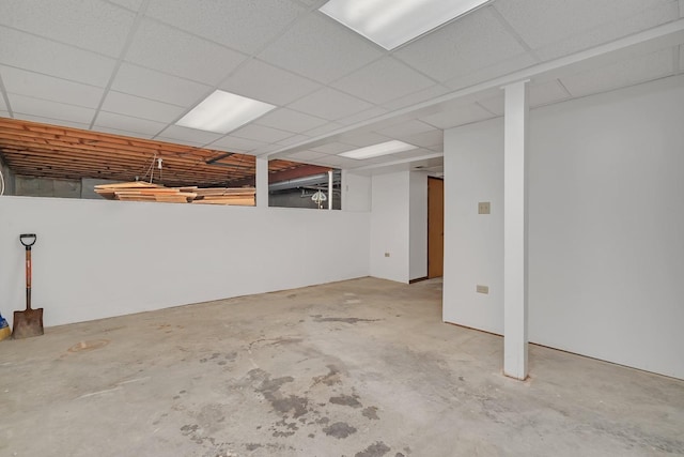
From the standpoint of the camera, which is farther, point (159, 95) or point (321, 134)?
point (321, 134)

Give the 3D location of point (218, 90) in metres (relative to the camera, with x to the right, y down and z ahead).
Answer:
(-1.14, -1.28, 2.84)

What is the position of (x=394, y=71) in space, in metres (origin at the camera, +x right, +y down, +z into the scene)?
(0.43, -1.26, 2.46)

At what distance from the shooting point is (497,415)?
6.75ft

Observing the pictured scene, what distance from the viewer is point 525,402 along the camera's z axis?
2213 mm

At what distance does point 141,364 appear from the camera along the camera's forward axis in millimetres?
2771

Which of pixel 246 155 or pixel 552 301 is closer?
pixel 552 301

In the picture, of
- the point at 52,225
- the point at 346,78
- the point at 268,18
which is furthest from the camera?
the point at 52,225

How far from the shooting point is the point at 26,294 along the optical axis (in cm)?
363

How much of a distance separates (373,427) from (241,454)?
79 centimetres

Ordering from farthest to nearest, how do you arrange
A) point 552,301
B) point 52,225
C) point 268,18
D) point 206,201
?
point 206,201 → point 52,225 → point 552,301 → point 268,18

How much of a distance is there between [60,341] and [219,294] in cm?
209

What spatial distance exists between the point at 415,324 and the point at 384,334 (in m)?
0.58

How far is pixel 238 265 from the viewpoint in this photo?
536 centimetres

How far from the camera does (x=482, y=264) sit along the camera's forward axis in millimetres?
3707

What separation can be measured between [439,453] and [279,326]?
97.2 inches

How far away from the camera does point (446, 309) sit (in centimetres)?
403

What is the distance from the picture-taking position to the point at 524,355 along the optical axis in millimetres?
2543

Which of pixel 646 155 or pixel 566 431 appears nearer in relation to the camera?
pixel 566 431

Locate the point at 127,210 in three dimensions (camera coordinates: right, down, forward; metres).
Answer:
(-3.02, -0.26, 4.32)

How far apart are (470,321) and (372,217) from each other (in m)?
3.96

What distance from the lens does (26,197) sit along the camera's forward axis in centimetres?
366

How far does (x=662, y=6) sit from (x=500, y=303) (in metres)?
2.79
